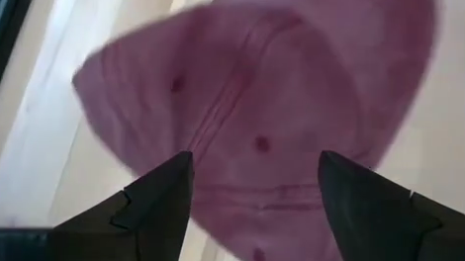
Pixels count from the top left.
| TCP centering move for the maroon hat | right 0.6 in / up 0.3 in |
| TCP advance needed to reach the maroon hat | 3.8 in |
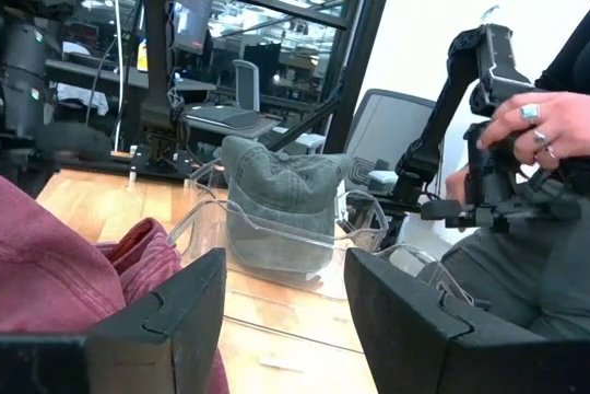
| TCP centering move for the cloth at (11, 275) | left 6.1 in / down 2.2 in |
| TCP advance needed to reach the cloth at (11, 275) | 3.2 in |
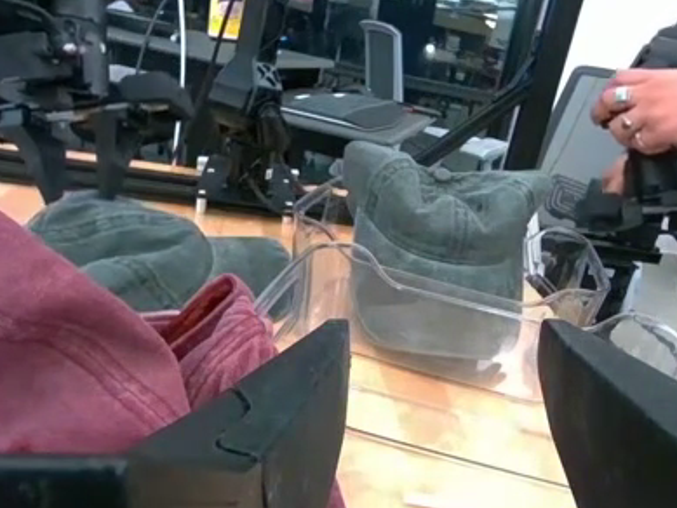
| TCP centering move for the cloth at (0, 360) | left 6.2 in / down 2.2 in |
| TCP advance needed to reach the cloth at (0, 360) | 3.2 in |
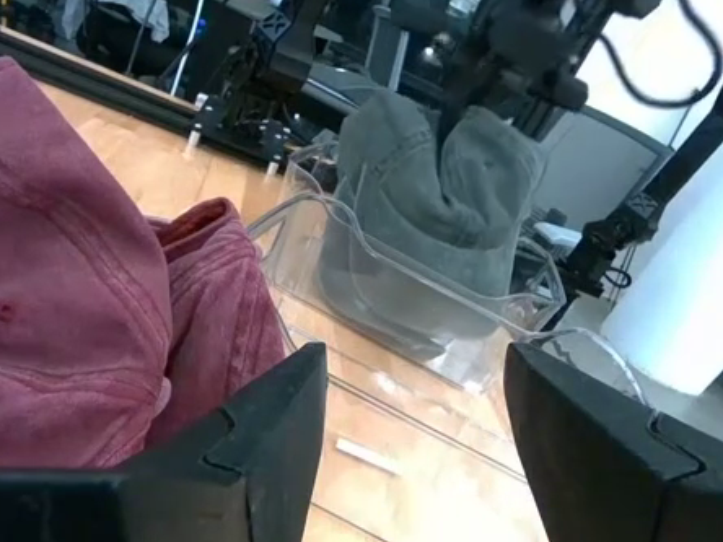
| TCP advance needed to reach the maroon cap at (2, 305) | 3.4 in |
